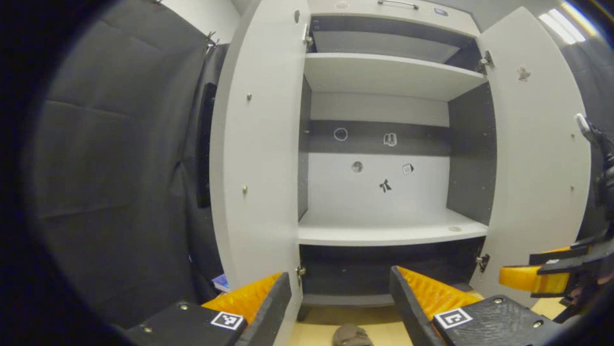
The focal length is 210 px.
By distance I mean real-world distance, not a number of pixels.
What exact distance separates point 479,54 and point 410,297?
0.706 m

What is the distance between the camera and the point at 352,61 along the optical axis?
43.0 centimetres

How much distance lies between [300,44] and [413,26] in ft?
1.219

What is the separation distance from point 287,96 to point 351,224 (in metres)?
0.373

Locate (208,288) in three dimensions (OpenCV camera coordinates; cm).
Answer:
(-51.7, 64.2, 79.1)

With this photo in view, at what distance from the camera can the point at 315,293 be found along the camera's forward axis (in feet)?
1.452

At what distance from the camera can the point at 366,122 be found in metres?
0.616

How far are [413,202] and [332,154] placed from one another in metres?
0.327

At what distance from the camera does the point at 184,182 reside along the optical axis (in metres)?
0.757

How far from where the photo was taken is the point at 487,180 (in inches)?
15.18

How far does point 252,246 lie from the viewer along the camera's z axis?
205mm

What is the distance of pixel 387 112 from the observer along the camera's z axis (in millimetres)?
608

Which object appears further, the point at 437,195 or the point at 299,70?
the point at 437,195

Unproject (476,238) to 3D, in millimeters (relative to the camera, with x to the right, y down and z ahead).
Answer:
(458, 212, 397)

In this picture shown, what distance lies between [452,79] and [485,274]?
0.615m

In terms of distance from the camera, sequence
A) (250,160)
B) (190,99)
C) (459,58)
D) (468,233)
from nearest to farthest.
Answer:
(250,160) → (468,233) → (459,58) → (190,99)

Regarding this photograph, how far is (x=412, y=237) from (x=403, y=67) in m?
0.466

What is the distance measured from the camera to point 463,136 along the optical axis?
0.497 metres

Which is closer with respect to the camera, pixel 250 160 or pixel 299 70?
pixel 250 160

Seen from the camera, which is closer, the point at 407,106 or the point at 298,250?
the point at 298,250

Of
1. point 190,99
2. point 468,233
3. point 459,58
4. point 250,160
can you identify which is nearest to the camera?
point 250,160

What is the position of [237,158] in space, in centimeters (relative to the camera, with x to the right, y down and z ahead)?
(-6.4, -1.4, 18.0)

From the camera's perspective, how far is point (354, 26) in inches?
18.32
